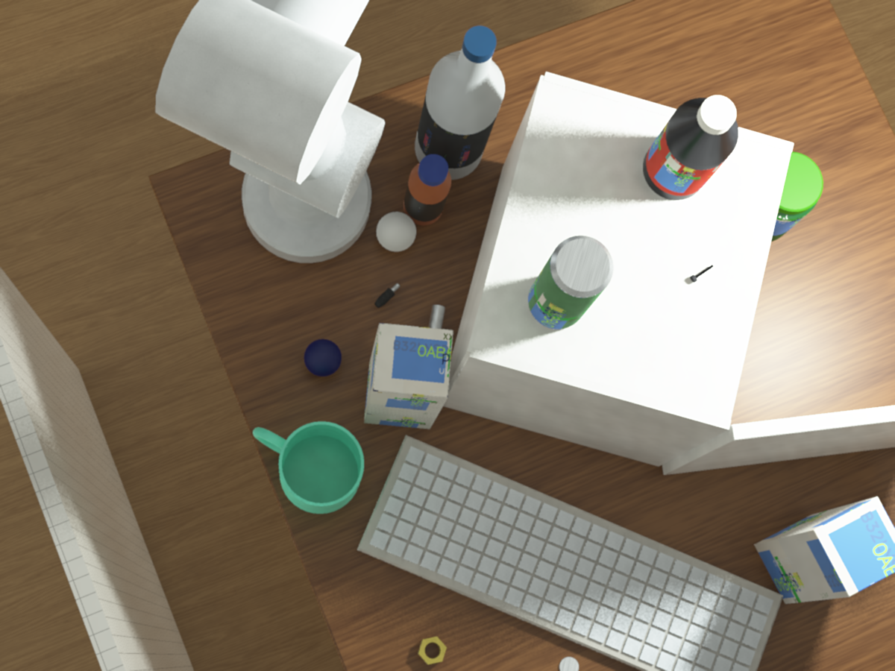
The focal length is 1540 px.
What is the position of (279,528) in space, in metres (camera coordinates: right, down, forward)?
(-0.263, 0.302, 2.404)

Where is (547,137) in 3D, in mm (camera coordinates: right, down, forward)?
(92, -184, 1424)

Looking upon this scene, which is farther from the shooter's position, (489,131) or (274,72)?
(489,131)

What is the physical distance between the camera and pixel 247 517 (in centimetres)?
240.3

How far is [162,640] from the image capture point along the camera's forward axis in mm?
2000

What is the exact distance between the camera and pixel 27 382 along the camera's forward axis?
1590mm

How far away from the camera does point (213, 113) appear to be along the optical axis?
1.09 meters

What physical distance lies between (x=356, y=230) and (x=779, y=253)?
47.4 centimetres

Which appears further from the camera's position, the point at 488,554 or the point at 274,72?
the point at 488,554

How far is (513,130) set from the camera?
1714 mm

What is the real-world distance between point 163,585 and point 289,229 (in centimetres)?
93.2

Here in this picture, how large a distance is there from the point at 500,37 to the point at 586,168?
1238 millimetres

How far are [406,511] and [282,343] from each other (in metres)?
0.22

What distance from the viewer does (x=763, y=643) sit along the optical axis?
160.9 centimetres

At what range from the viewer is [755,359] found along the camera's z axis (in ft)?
5.53

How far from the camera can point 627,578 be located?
1.61 metres

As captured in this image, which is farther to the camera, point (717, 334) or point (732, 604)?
point (732, 604)
